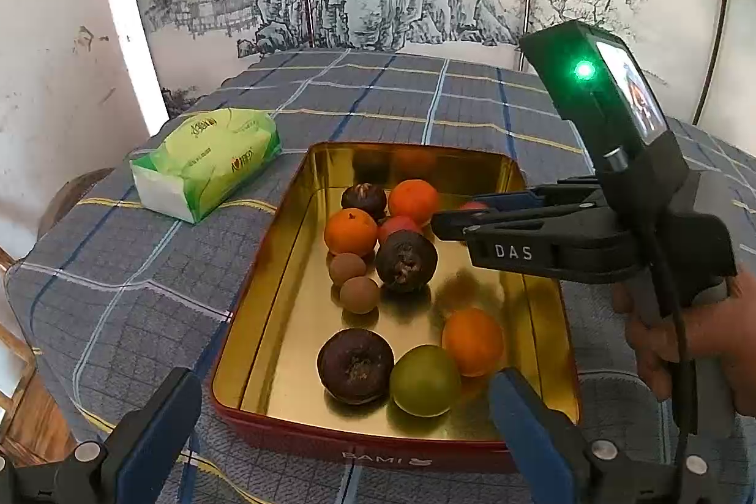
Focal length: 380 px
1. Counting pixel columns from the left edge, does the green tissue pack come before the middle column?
Yes
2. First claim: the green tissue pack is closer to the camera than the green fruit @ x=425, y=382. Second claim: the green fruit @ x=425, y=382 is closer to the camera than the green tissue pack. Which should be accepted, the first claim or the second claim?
The second claim
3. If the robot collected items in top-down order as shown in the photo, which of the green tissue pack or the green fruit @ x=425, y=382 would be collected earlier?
The green tissue pack
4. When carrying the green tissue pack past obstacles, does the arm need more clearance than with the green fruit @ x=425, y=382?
Yes
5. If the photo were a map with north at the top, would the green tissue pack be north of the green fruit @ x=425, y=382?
Yes
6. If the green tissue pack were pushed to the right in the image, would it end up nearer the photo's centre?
Yes
